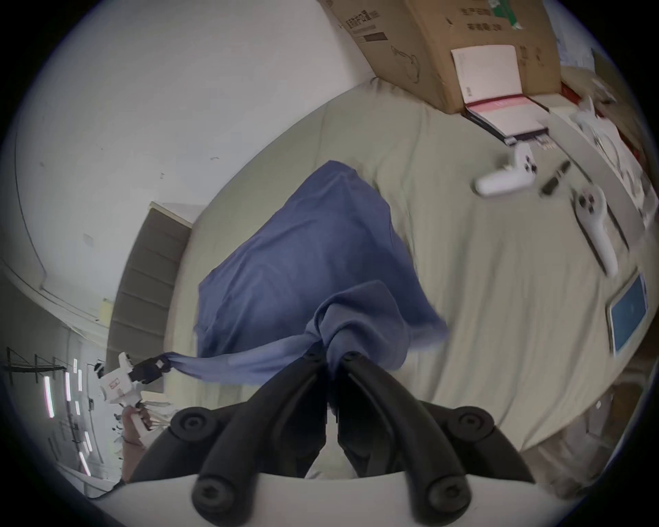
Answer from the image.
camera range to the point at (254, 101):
66 cm
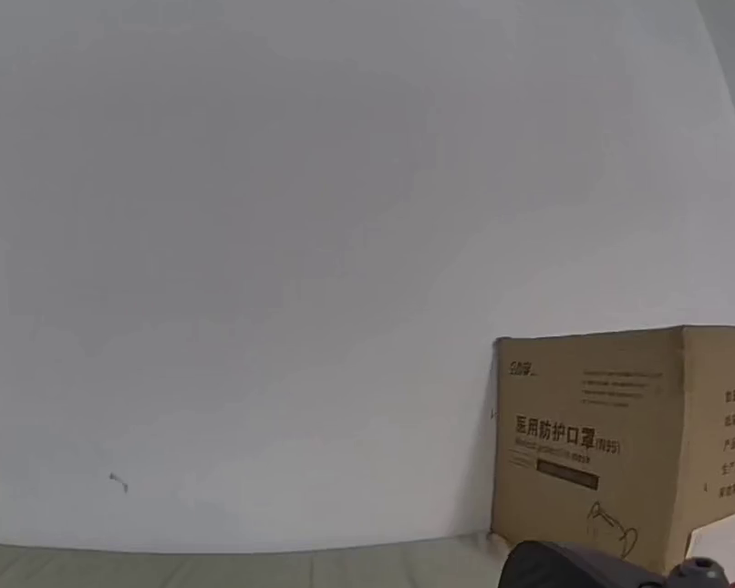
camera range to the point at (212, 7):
121 cm
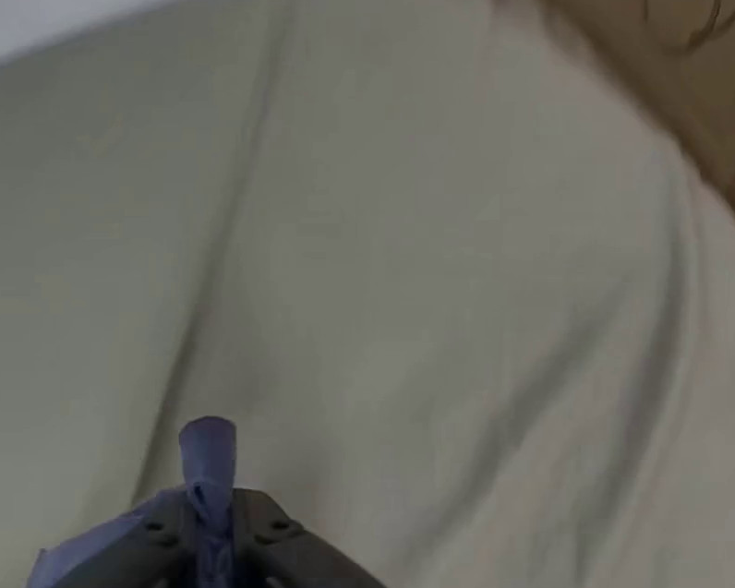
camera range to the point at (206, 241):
33 cm
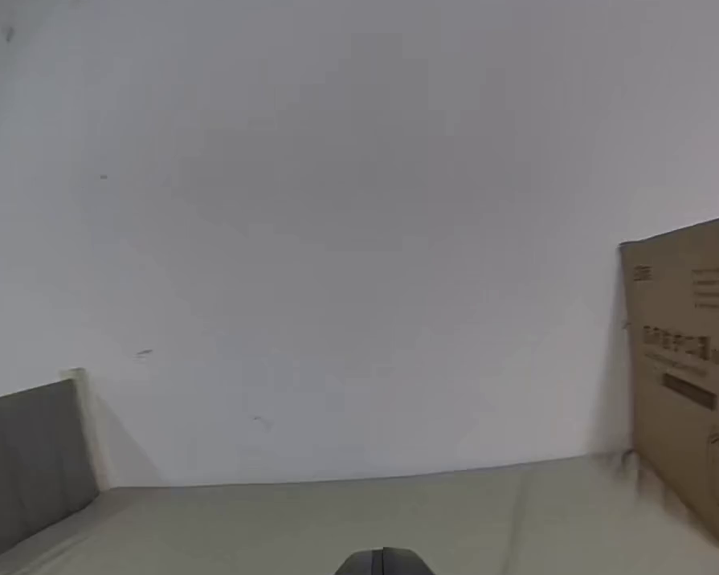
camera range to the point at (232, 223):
114 cm
